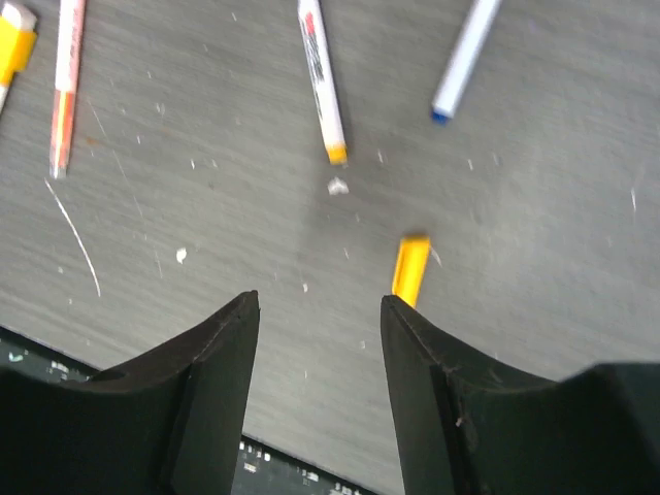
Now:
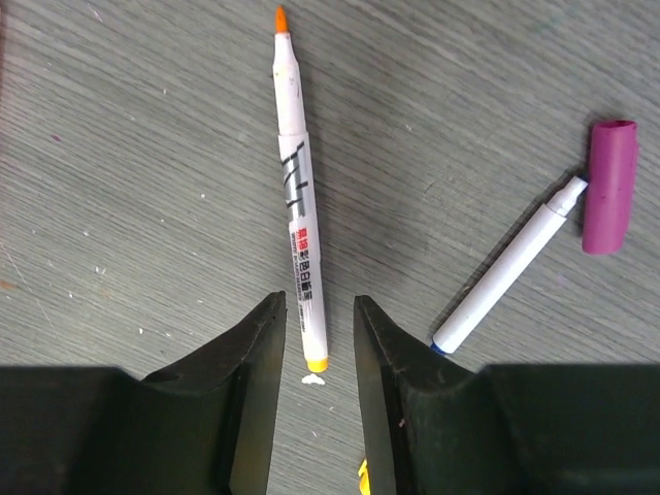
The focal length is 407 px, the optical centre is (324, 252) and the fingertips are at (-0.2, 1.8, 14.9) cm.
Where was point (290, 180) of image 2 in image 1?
out of view
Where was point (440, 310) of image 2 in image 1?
[434, 86]
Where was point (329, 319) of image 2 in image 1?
[342, 115]
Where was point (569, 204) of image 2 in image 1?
out of view
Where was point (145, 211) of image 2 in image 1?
[193, 44]
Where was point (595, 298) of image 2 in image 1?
[569, 45]
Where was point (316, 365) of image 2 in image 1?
[336, 153]
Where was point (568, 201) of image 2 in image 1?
out of view
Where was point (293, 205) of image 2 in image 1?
out of view
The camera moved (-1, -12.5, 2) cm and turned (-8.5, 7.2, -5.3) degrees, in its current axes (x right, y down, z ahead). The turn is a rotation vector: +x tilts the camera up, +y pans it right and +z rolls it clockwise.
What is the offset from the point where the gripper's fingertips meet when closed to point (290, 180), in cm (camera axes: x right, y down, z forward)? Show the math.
Match in image 1: out of view, so can't triangulate
Depth by eye: about 13.6 cm
Right of the camera = (x - centre x) * depth / focal length = (290 - 324) * 13.6 / 407 = -1.1 cm
Down from the camera = (y - centre y) * depth / focal length = (180 - 252) * 13.6 / 407 = -2.4 cm
From the fingertips = (right, down, depth) - fingertips = (-1.1, -2.4, 13.6) - (-0.2, 1.8, 14.9) = (-0.9, -4.2, -1.3) cm
Between the fingers? no
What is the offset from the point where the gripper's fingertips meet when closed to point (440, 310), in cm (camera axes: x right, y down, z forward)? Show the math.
Match in image 1: (434, 86)
Lens distortion: small
With the camera's turn undone = (434, 86) rotated by (8.5, -7.2, 5.3) degrees = (405, 26)
Shift in y = 26 - 310 = -284 px
Pixels from centre = 26 - 252 = -226 px
Depth = (focal length * move down - pixels from centre * move ahead) / shift = (407 * (-12.5) - (-226) * 2) / (-284) = (-5087.5 - (-452)) / (-284) = -4635.5 / (-284) = 16.3 cm
Right of the camera = (x - centre x) * depth / focal length = (440 - 324) * 16.3 / 407 = 4.6 cm
Down from the camera = (y - centre y) * depth / focal length = (310 - 252) * 16.3 / 407 = 2.3 cm
From the fingertips = (right, down, depth) - fingertips = (4.6, 2.3, 16.3) - (-0.2, 1.8, 14.9) = (4.8, 0.5, 1.4) cm
Between the fingers? maybe
